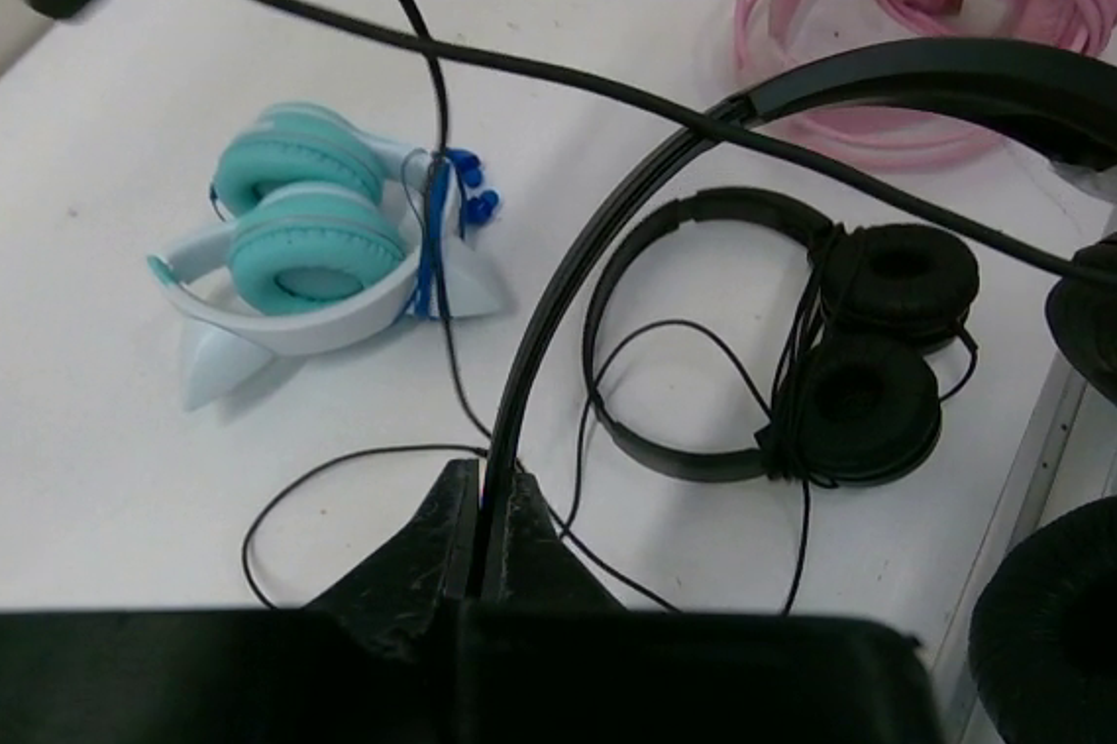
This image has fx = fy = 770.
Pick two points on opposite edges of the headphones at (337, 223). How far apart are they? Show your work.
Physical size ~ 18.8 cm
Edges: (158, 281), (481, 177)
Apparent size = sqrt((481 - 158)**2 + (281 - 177)**2) = 339 px
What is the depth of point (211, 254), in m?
0.405
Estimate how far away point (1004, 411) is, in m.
0.368
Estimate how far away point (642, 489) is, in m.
0.374
